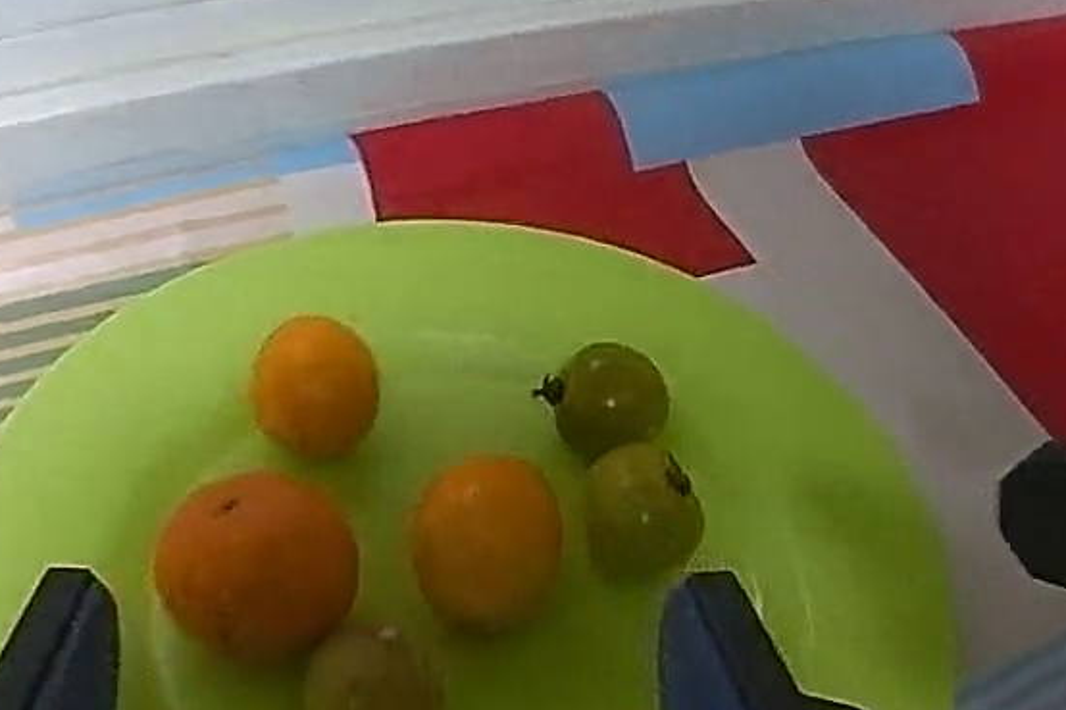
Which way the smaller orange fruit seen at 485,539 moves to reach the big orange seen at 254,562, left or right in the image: left.
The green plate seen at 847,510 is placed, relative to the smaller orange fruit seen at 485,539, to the right in this shot.
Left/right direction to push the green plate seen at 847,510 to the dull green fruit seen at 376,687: left.
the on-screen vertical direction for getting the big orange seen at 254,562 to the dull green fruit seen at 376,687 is down
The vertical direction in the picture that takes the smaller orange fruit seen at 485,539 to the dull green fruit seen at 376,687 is down.
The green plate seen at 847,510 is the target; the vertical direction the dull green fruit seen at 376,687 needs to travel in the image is up.
